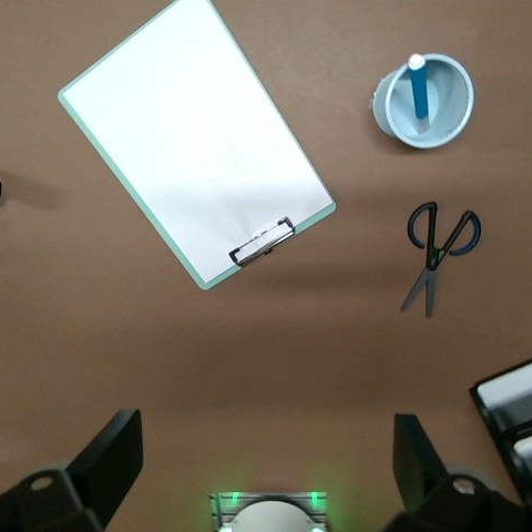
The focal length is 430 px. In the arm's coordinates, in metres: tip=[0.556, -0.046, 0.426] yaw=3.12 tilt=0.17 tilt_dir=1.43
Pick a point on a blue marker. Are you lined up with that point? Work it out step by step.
Blue marker: pixel (416, 63)
Where the gripper would land: (294, 221)
Gap right in the picture ~ 0.121 m
Gap up in the picture ~ 0.175 m
Picture right, in the arm's axes = (cos(yaw), sin(yaw)) = (cos(3.12), sin(3.12)) = (-1.000, 0.022)
Picture up, in the arm's axes = (-sin(yaw), cos(yaw)) = (-0.022, -1.000)
Move = gap right * picture right + gap up * picture up = 0.121 * (-1.000, 0.022) + 0.175 * (-0.022, -1.000) = (-0.125, -0.172) m
Goal = tip + move = (0.556, -0.046) + (-0.125, -0.172) = (0.431, -0.218) m
Distance to move = sqrt((-0.125)**2 + (-0.172)**2) = 0.213 m
Lined up (within 0.02 m)? 0.213 >= 0.02, so no
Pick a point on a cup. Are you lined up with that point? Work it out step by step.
Cup: pixel (450, 91)
Where the gripper would land: (294, 221)
Gap right in the picture ~ 0.177 m
Gap up in the picture ~ 0.156 m
Picture right, in the arm's axes = (cos(yaw), sin(yaw)) = (cos(3.12), sin(3.12)) = (-1.000, 0.022)
Picture up, in the arm's axes = (-sin(yaw), cos(yaw)) = (-0.022, -1.000)
Move = gap right * picture right + gap up * picture up = 0.177 * (-1.000, 0.022) + 0.156 * (-0.022, -1.000) = (-0.180, -0.152) m
Goal = tip + move = (0.556, -0.046) + (-0.180, -0.152) = (0.376, -0.198) m
Distance to move = sqrt((-0.180)**2 + (-0.152)**2) = 0.236 m
Lined up (within 0.02 m)? 0.236 >= 0.02, so no
